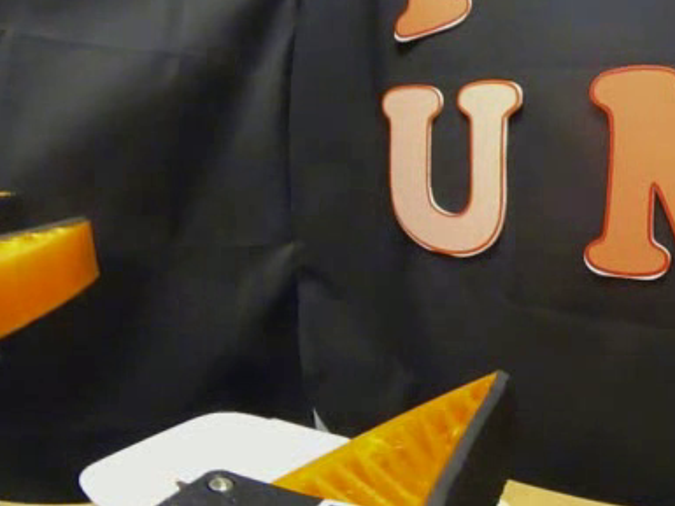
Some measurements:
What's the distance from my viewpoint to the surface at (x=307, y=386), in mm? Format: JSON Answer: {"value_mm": 1334}
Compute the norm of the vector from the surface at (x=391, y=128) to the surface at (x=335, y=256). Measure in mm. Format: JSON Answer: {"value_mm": 346}
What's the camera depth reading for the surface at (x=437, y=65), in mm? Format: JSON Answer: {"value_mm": 893}
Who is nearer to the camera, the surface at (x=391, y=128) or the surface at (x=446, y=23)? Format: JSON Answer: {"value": "surface at (x=446, y=23)"}
